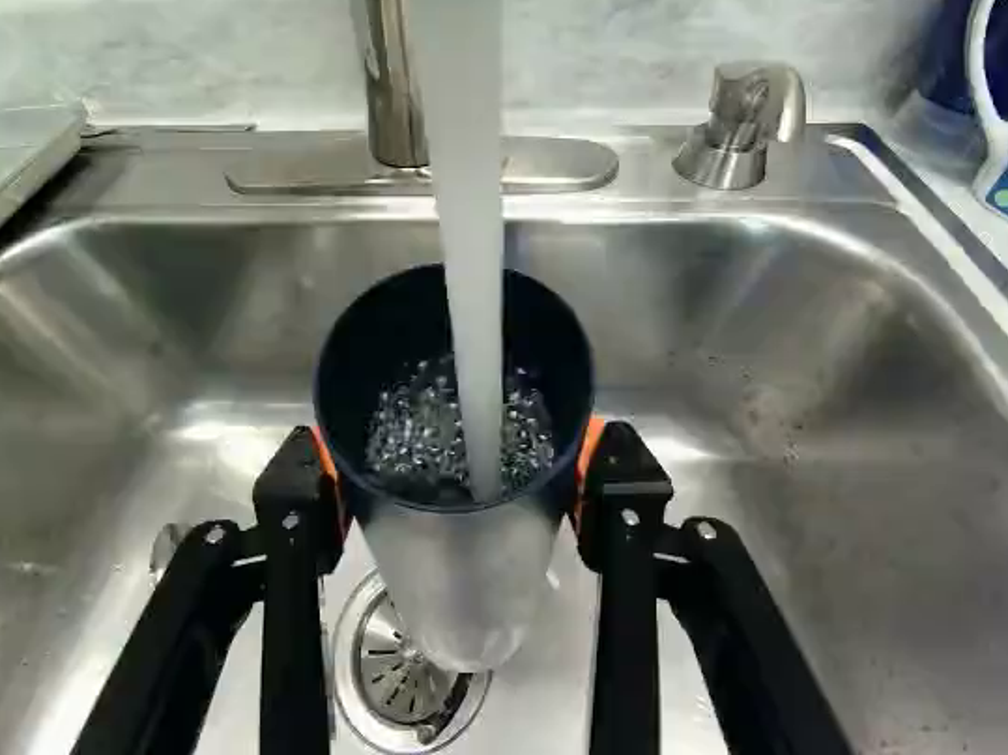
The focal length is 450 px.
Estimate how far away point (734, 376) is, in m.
0.313
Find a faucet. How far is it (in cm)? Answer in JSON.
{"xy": [758, 101], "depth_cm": 21.9}
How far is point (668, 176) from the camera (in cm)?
28.1
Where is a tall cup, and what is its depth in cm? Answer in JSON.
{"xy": [462, 569], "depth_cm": 11.2}
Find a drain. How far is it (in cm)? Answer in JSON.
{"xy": [408, 707], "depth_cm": 29.5}
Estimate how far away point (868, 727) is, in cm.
22.4
